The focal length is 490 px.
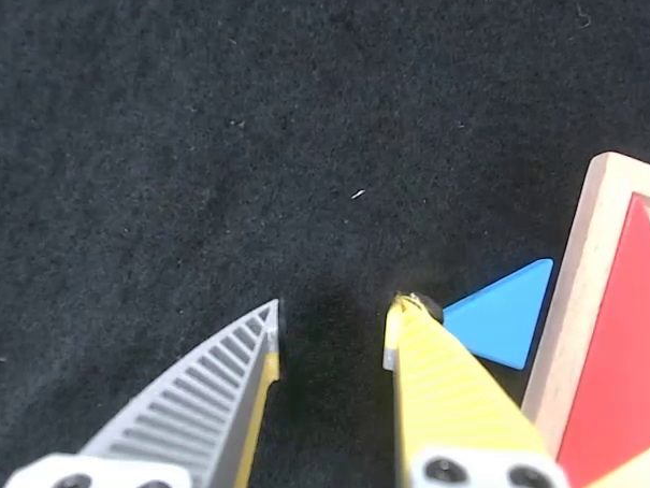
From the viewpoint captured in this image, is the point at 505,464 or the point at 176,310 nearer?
the point at 505,464

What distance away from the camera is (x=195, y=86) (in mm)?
141

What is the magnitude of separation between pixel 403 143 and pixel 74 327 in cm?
10.8

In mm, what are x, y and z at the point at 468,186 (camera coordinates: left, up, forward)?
(-44, 17, 150)

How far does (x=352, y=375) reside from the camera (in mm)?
143

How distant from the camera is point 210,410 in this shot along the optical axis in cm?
8.9

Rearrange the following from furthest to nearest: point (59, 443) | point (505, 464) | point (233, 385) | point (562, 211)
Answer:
point (562, 211)
point (59, 443)
point (233, 385)
point (505, 464)

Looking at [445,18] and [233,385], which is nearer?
[233,385]

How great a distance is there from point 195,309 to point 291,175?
47mm

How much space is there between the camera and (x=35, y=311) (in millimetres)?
133

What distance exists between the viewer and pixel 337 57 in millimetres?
147

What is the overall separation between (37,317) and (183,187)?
53 mm

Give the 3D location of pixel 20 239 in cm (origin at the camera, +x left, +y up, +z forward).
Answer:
(8.4, 0.1, 13.4)

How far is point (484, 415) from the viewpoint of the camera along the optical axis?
0.293 ft

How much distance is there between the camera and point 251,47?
0.144 m

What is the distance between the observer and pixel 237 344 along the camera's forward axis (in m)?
0.109

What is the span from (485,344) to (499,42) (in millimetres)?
92

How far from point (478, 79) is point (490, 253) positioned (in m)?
0.054

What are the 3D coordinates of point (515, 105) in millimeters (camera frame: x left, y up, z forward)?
(-58, 43, 153)

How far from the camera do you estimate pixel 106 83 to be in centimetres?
13.8

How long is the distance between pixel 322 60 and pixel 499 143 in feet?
0.194

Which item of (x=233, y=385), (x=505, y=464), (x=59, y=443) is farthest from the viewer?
(x=59, y=443)
